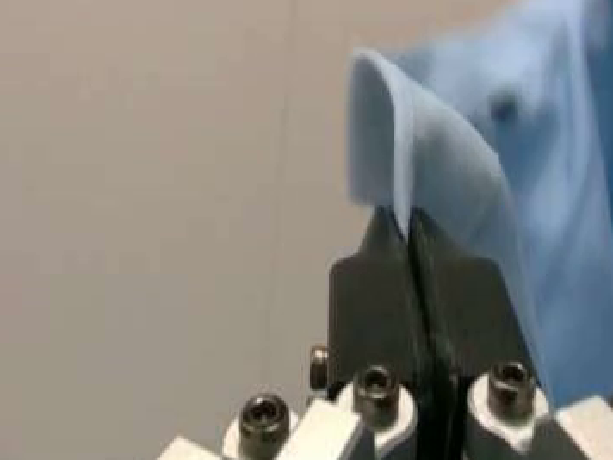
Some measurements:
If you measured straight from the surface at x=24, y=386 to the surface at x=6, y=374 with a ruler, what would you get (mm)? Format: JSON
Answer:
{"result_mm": 24}
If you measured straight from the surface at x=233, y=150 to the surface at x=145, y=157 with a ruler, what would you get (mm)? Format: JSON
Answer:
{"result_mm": 112}
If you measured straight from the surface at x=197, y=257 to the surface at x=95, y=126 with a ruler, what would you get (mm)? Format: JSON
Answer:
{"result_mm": 176}
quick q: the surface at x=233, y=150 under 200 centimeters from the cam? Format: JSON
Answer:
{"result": true}
